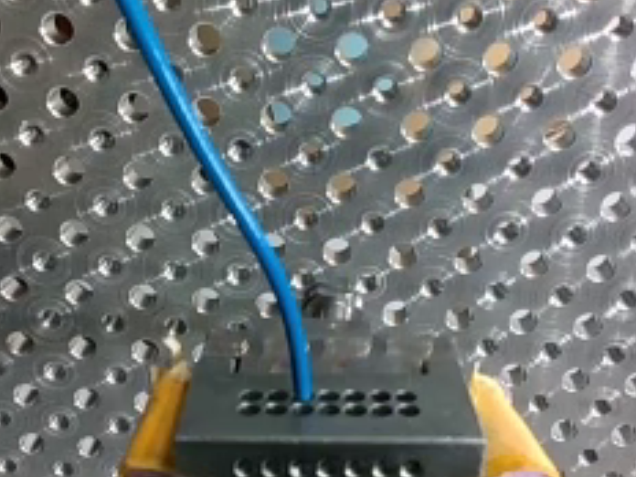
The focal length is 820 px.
Query: how about point (45, 113), is it farther than 16 inches from the camera
Result: Nope
Query: how about point (500, 215), is it farther than 4 inches from the camera
Result: Yep
Query: how about point (108, 393), is it farther than 24 inches from the camera
Result: Nope
